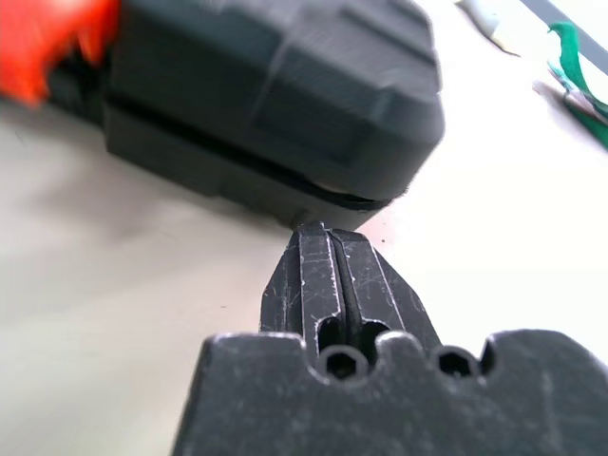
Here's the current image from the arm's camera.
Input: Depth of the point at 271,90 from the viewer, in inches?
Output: ~4.1 inches
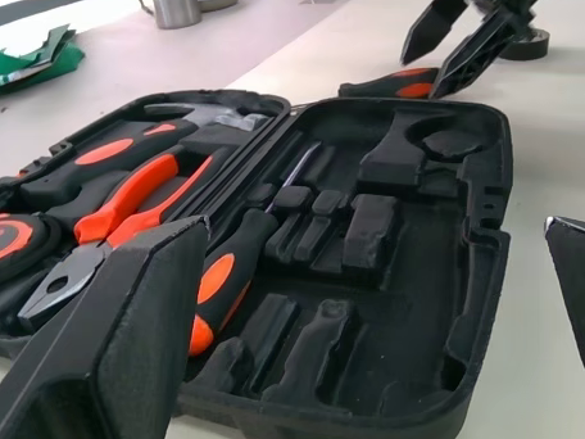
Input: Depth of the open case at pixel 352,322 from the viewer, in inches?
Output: ~7.8 inches
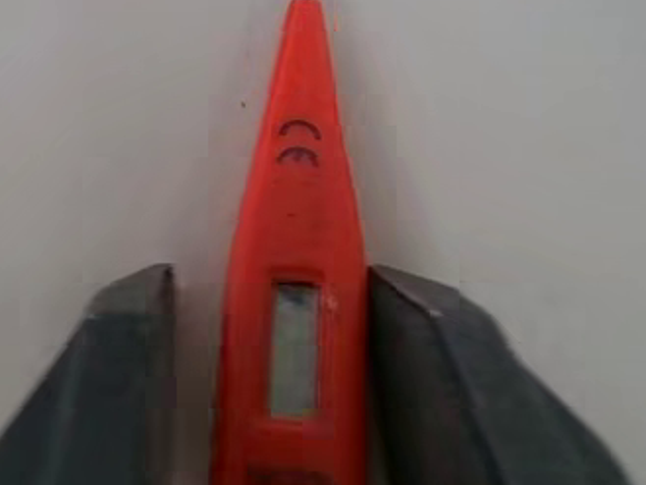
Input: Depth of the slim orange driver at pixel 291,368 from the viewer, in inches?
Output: ~3.5 inches
